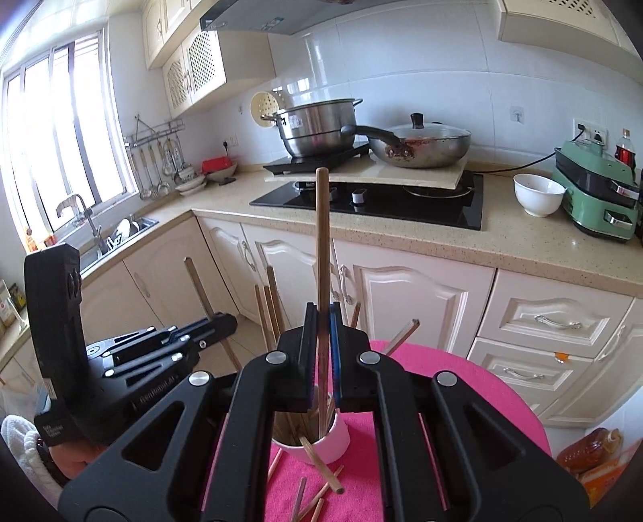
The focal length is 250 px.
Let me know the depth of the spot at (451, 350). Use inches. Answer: I'd estimate 22.5 in.
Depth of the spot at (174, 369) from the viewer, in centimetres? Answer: I'd say 10.1 cm.
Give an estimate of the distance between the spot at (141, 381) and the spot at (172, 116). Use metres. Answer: ~1.779 m
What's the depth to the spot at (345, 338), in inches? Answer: About 3.6 in from the camera.
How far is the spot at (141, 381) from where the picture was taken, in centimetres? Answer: I'd estimate 8.1 cm.
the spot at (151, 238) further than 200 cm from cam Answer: no
